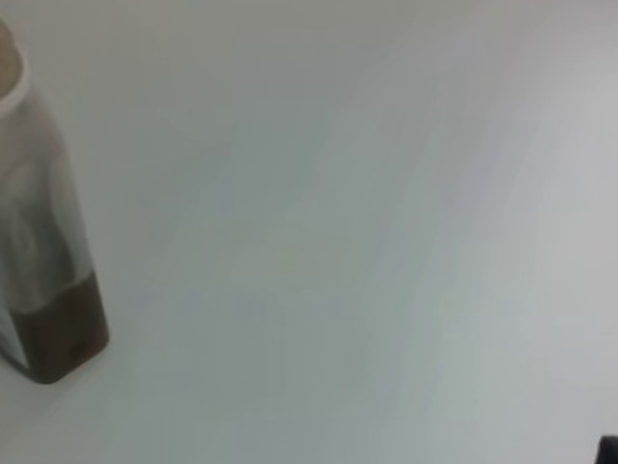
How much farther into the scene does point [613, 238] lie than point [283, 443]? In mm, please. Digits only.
86
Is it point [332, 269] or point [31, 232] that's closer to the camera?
point [31, 232]
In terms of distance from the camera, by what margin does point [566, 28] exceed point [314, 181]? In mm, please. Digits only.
92
